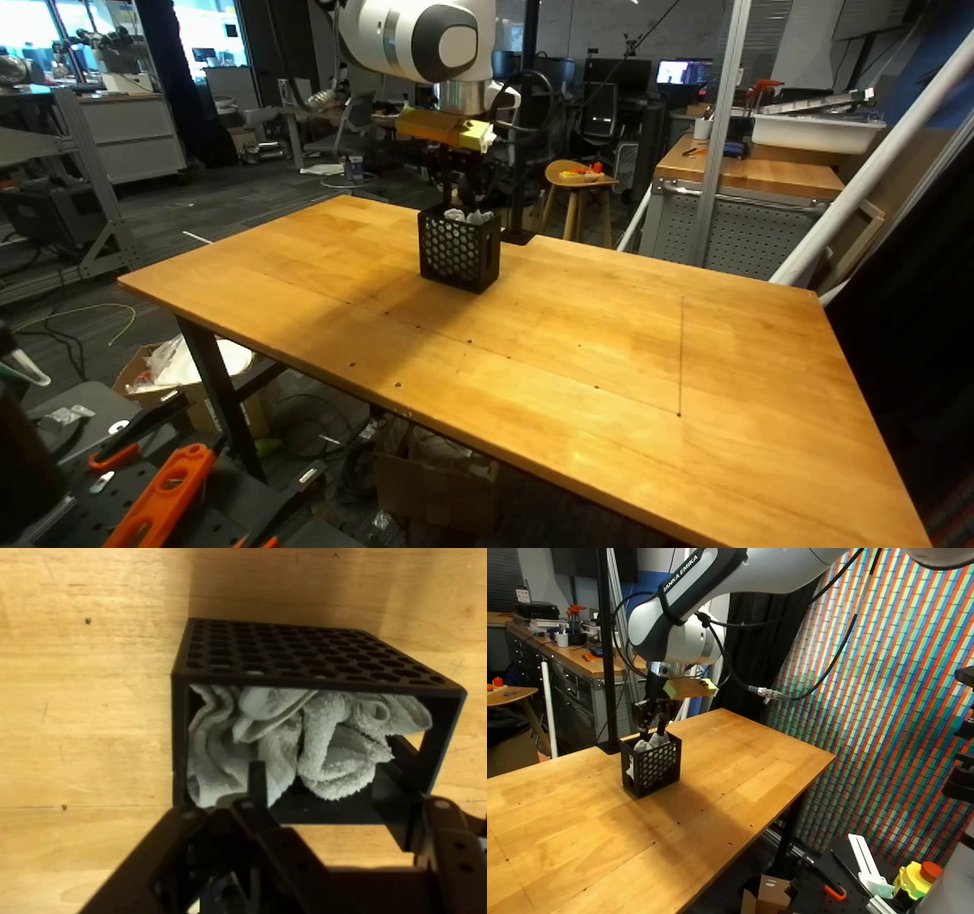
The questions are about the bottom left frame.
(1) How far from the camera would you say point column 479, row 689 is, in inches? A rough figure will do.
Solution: 12 in
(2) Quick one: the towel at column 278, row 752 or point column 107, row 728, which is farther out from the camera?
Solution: point column 107, row 728
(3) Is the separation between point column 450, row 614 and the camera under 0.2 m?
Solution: no
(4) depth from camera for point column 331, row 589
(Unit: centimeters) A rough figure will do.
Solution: 27 cm
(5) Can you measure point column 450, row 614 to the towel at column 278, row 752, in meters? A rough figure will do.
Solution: 0.19 m
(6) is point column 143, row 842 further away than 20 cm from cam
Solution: no
